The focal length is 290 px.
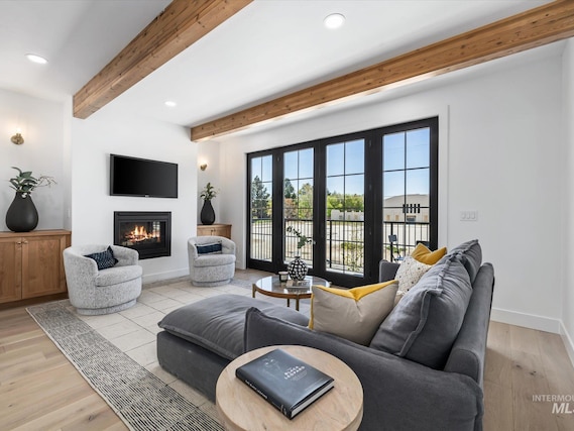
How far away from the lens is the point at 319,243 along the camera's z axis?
4.77 metres

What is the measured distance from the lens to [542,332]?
292 cm

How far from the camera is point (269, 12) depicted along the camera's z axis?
2.21m

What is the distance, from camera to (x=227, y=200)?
6.16m

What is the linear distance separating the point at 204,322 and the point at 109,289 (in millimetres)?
1972

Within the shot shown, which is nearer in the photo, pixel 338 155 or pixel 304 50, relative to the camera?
pixel 304 50

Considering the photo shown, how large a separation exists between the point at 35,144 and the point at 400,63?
473cm

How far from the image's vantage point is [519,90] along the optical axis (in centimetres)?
306

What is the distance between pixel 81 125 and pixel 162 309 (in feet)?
9.21

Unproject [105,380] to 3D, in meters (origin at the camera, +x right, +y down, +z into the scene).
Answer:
(-1.25, 1.13, 2.00)

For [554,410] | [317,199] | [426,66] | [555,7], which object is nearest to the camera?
[554,410]

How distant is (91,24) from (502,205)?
13.9ft

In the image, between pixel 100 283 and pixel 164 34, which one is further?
pixel 100 283

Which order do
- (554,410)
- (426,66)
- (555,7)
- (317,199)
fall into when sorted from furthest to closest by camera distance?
(317,199)
(426,66)
(555,7)
(554,410)

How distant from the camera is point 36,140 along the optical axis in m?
4.00

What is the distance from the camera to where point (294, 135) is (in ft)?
16.4

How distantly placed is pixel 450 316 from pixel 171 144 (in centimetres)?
509

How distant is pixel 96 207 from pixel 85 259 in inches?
51.5

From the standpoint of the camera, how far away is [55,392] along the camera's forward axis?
1.89 m

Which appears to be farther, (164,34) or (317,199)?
(317,199)

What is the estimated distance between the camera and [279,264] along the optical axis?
538cm

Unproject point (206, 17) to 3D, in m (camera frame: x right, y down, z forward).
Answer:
(-0.53, -1.29, 1.91)

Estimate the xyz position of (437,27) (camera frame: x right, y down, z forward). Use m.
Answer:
(1.23, -1.54, 2.43)
